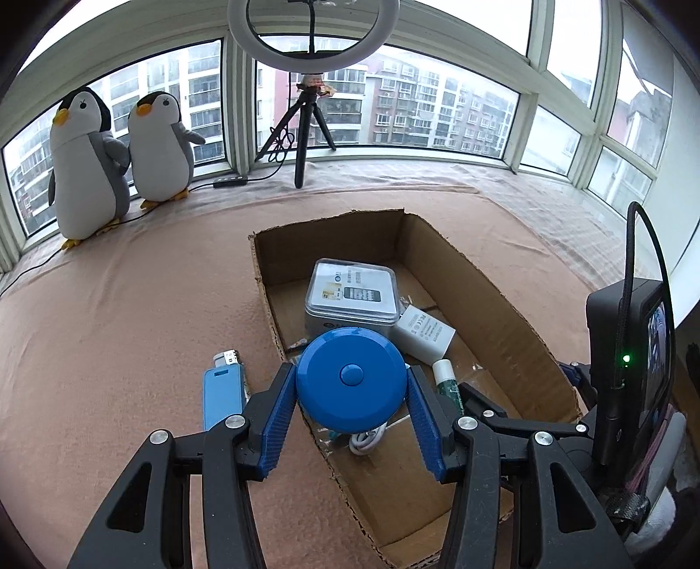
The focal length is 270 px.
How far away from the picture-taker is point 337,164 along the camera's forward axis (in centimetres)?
55.4

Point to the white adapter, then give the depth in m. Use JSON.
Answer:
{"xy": [422, 335], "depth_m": 0.209}

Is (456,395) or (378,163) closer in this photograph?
(456,395)

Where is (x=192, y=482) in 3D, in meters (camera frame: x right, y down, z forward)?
(-0.111, 0.128, 0.130)

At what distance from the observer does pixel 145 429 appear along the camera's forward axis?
0.483 feet

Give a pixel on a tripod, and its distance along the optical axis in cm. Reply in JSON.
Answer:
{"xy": [311, 109], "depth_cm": 40.5}

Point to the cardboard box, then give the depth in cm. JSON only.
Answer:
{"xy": [503, 315], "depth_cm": 19.6}

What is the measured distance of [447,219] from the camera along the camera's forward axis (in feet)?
1.35

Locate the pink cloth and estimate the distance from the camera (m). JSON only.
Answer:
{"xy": [131, 306], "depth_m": 0.228}

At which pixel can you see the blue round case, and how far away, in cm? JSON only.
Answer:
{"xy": [350, 378], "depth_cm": 10.5}

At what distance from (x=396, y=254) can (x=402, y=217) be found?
0.05 meters

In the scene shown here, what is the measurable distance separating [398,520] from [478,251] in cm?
34.6

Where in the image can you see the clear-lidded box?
[352, 297]

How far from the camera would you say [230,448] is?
63mm

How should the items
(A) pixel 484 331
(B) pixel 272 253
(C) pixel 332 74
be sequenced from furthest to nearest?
(C) pixel 332 74 → (B) pixel 272 253 → (A) pixel 484 331

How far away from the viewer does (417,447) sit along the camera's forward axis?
0.16m

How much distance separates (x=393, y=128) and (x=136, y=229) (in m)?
0.64

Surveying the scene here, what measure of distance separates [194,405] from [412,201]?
17.12 inches

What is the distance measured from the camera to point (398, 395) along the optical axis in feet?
0.34

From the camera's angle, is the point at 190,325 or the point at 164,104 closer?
the point at 190,325

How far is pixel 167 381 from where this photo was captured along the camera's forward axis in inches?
7.11

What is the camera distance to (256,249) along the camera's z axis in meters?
0.21

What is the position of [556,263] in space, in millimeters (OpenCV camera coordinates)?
(357, -60, 368)
